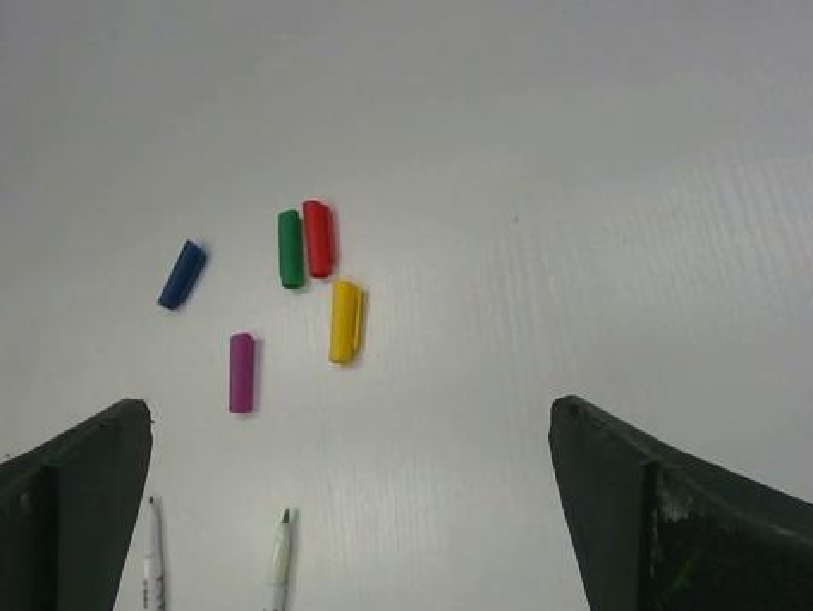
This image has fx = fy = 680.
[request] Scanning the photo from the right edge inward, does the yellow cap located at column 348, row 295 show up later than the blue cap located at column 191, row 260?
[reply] no
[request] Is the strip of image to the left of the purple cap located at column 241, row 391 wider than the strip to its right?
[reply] no
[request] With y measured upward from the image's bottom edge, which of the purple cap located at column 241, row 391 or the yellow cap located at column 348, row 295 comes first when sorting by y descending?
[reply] the yellow cap
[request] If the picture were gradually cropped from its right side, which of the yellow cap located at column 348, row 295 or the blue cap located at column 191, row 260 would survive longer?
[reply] the blue cap
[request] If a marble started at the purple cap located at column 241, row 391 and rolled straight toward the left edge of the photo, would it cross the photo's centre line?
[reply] no
